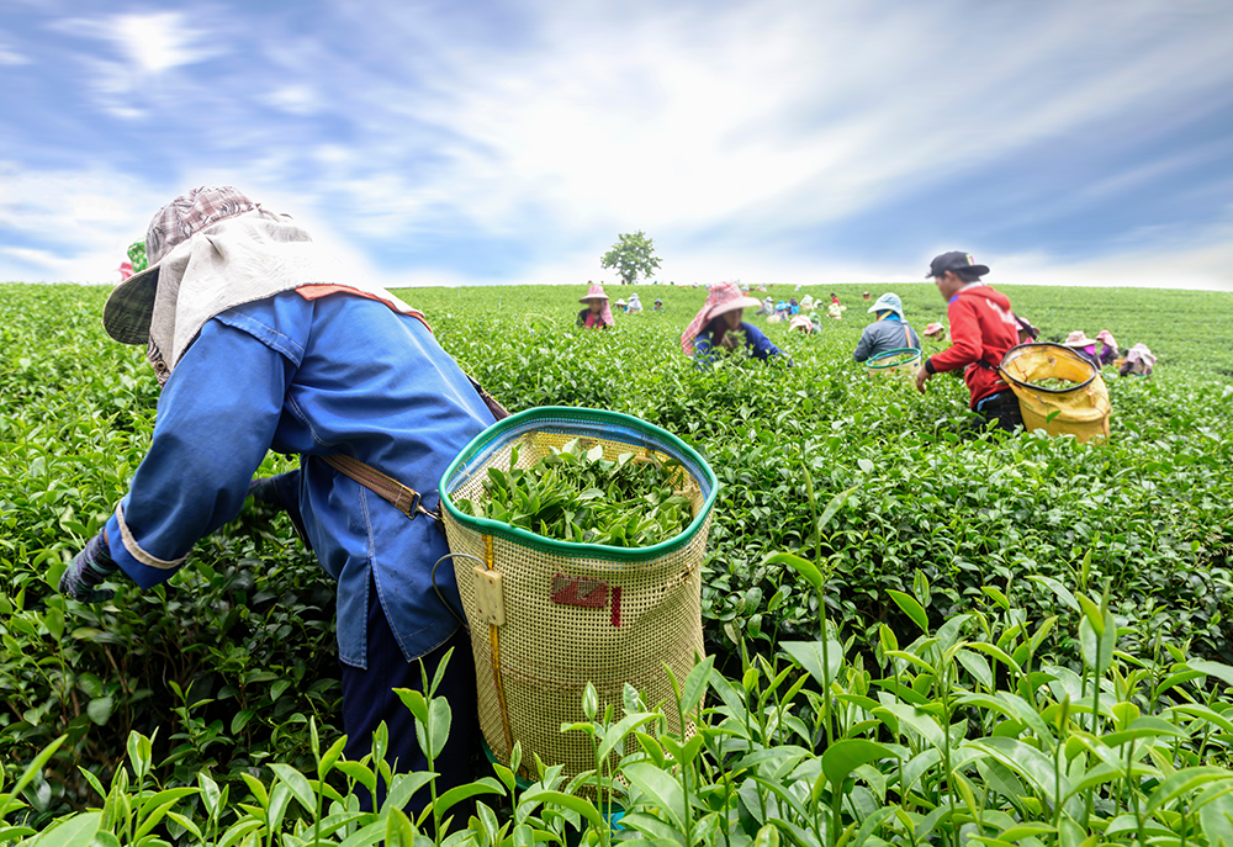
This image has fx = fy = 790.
> Can you estimate how far the blue sleeve @ (201, 450) is from the woven wicker basket @ (573, 592)?
A: 0.575m
B: 0.401m
A
> Distance from camera to the wide-brim hat @ (158, 247): does it exceed 2.5m?
A: No
B: Yes
A
> Estimate, in the real 3D scene, the distance from the blue trousers @ (398, 718) to the wide-brim hat @ (158, 247).
A: 0.618m
B: 0.267m
C: 0.407m
D: 0.940m
D
> What's the depth to the surface at (1201, 581)?
A: 6.602m
B: 1.785m
C: 3.433m
D: 0.928m
B
> Length of the straight line joining the surface at (1201, 581) and the surface at (535, 718)?
A: 1.579m
B: 1.034m
A
> Need to know if the woven wicker basket @ (573, 592) is further from the camera than the blue trousers.
A: No
B: Yes
A
> please estimate depth for the blue sleeve @ (201, 450)
A: 1.130m
B: 2.304m
A
